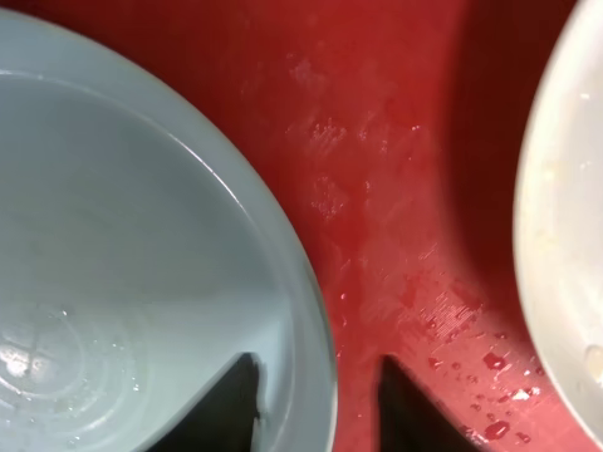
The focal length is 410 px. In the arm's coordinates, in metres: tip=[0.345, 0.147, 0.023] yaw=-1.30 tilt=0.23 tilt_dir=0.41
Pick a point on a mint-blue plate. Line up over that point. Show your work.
Mint-blue plate: at (65, 251)
Where the gripper would land: (316, 328)
Error right in the picture ≈ -0.071 m
Error up in the picture ≈ 0.022 m
Picture right, in the arm's axes = (cos(yaw), sin(yaw)) = (cos(-1.30), sin(-1.30)) = (0.267, -0.964)
Picture up, in the arm's axes = (-sin(yaw), cos(yaw)) = (0.964, 0.267)
Move = error right * picture right + error up * picture up = -0.071 * (0.267, -0.964) + 0.022 * (0.964, 0.267) = (0.002, 0.074) m
Goal = tip + move = (0.345, 0.147) + (0.002, 0.074) = (0.347, 0.221) m
Distance to move = sqrt(0.002^2 + 0.074^2) = 0.074 m
Lined up before moving (within 0.02 m)? 0.074 >= 0.02, so no
